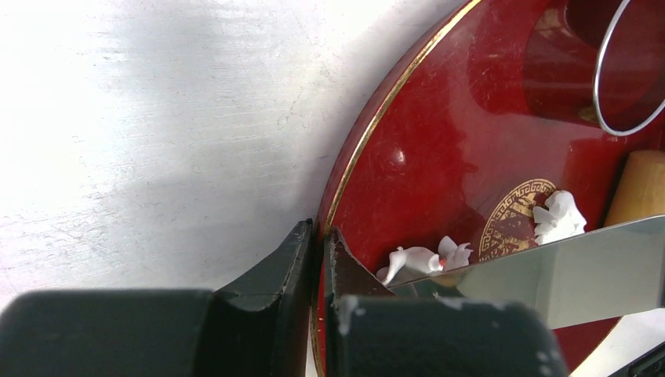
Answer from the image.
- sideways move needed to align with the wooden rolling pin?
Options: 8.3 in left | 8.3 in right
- 8.3 in right
